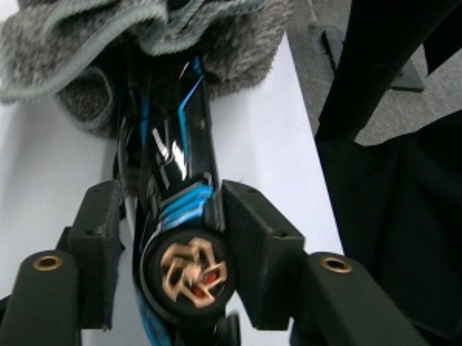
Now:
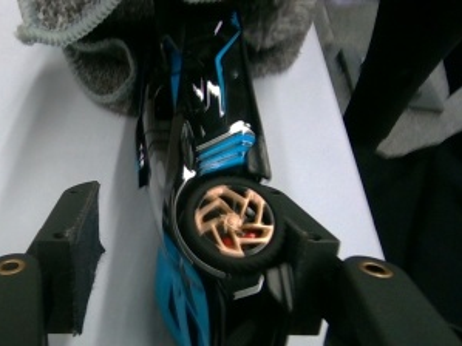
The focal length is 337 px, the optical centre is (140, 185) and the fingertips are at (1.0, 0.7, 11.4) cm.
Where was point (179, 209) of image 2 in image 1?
[146, 262]
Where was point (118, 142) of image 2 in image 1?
[100, 165]
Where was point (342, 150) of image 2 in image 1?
[311, 164]
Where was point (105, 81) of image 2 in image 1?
[87, 104]
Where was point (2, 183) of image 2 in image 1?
out of view
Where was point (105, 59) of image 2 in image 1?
[85, 83]
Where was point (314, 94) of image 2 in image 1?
[285, 108]
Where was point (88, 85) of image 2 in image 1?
[71, 110]
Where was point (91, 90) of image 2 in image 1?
[74, 115]
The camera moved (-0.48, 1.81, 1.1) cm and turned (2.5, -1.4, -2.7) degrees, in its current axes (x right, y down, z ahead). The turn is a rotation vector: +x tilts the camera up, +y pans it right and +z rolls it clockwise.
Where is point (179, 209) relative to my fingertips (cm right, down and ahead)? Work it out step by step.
Same point in image 1: (146, 262)
Lens distortion: small
Corrected for the turn = (146, 262) rotated by (-2.5, 1.4, 2.7) degrees = (150, 278)
Shift in y = 278 - 209 = 69 px
Pixels from centre = 278 - 185 = 93 px
Depth = (focal length * move down - pixels from centre * move ahead) / shift = (337 * 1.81 - 93 * 1.1) / 69 = (609.97 - 102.3) / 69 = 507.67 / 69 = 7.4 cm
Right of the camera = (x - centre x) * depth / focal length = (179 - 140) * 7.4 / 337 = 0.9 cm
Down from the camera = (y - centre y) * depth / focal length = (209 - 185) * 7.4 / 337 = 0.5 cm
Offset = (right, down, depth) - fingertips = (0.9, 0.5, 7.4) - (1.0, 0.7, 11.4) = (-0.1, -0.2, -4.0) cm
If I closed now, would that point be between the fingertips? maybe
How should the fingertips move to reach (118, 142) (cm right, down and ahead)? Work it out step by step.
Same point in image 1: (100, 165)
Lens distortion: small
Corrected for the turn = (100, 165) rotated by (-2.5, 1.4, 2.7) degrees = (109, 178)
Shift in y = 178 - 142 = 36 px
Pixels from centre = 178 - 185 = -7 px
Depth = (focal length * move down - pixels from centre * move ahead) / shift = (337 * 1.81 - (-7) * 1.1) / 36 = (609.97 - (-7.7)) / 36 = 617.67 / 36 = 17.2 cm
Right of the camera = (x - centre x) * depth / focal length = (118 - 140) * 17.2 / 337 = -1.1 cm
Down from the camera = (y - centre y) * depth / focal length = (142 - 185) * 17.2 / 337 = -2.2 cm
Offset = (right, down, depth) - fingertips = (-1.1, -2.2, 17.2) - (1.0, 0.7, 11.4) = (-2.1, -2.9, 5.8) cm
If I closed now, would that point be between the fingertips? no
